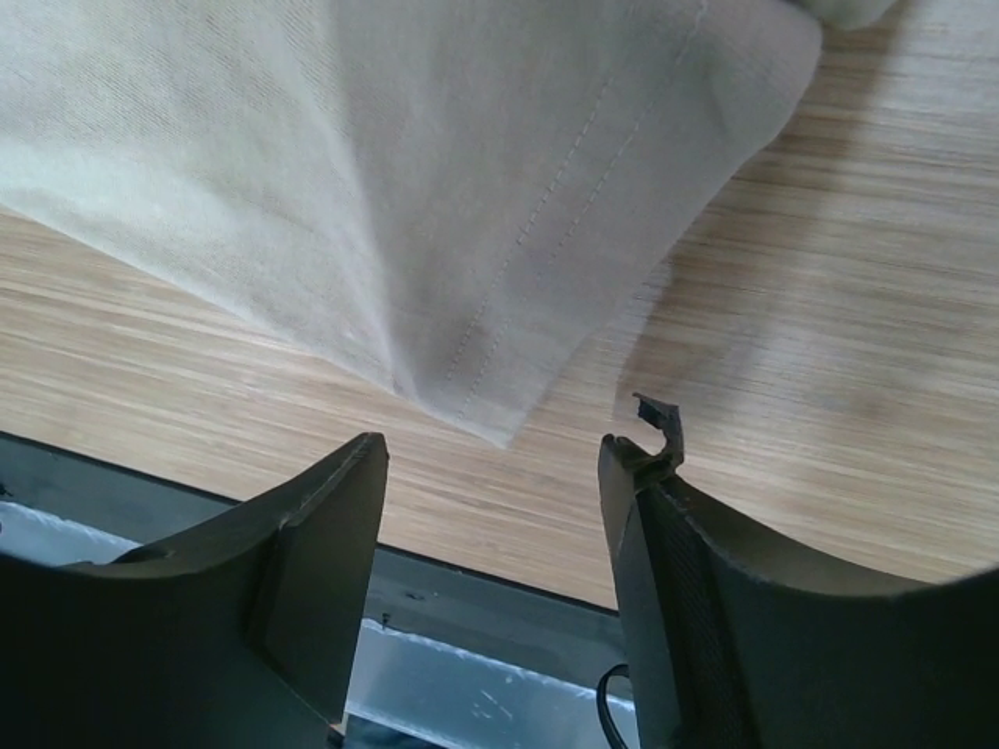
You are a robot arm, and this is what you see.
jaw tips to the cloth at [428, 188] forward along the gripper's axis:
0.8 inches.
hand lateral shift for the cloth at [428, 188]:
Left 0.5 inches.
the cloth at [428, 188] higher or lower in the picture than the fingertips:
Higher.
